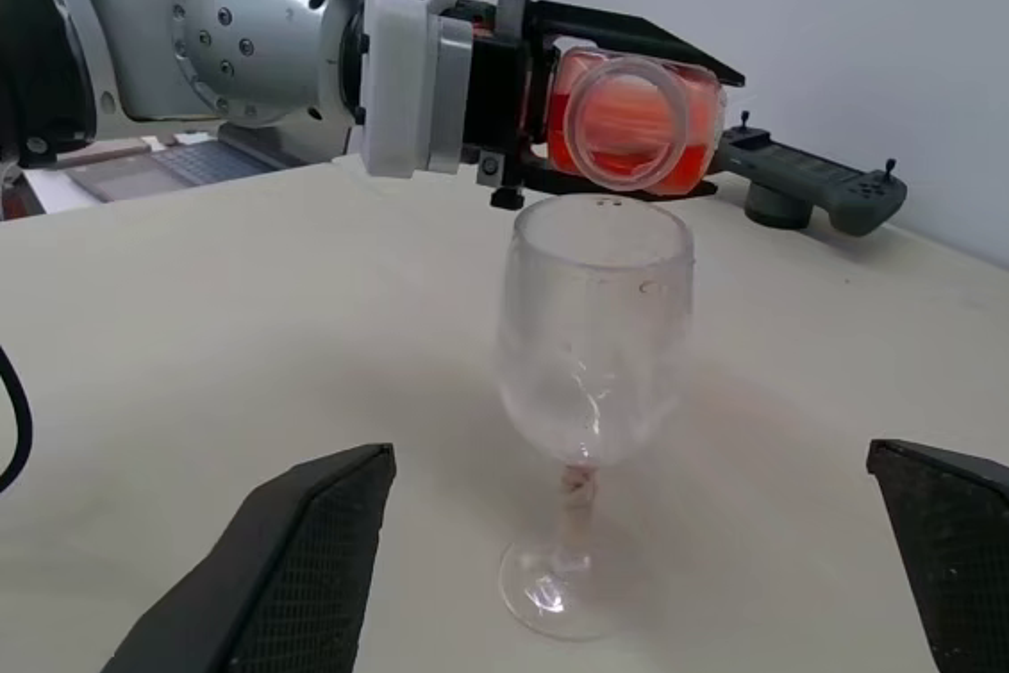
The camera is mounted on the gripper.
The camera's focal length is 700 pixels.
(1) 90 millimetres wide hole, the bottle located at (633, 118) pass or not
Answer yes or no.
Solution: Yes
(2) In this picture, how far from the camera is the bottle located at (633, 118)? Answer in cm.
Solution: 23.6 centimetres
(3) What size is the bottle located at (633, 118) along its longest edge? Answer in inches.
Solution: 2.4 inches
